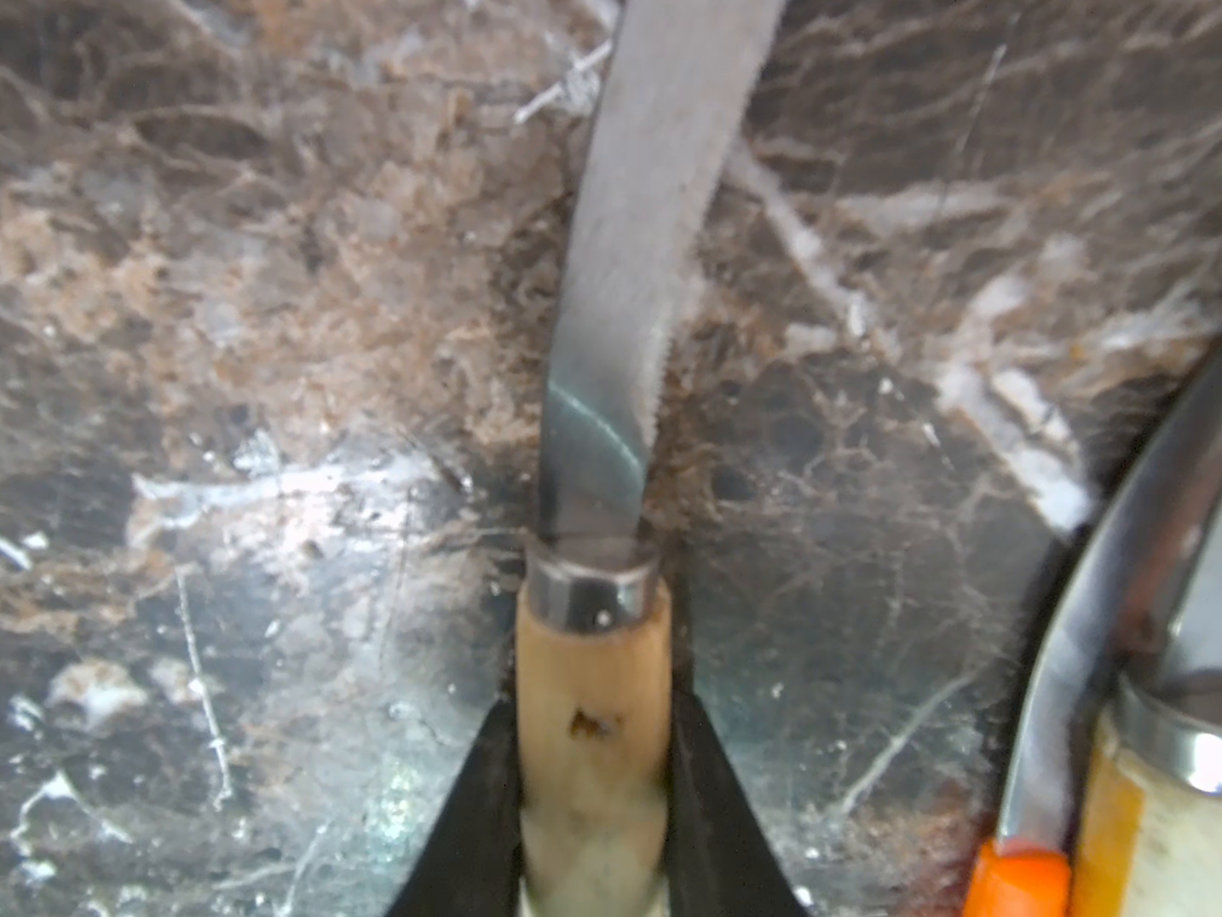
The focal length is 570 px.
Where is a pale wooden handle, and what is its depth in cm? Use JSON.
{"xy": [595, 684], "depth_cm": 7.0}
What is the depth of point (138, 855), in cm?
10.4
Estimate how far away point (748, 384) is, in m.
0.079
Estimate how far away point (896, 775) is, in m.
0.102
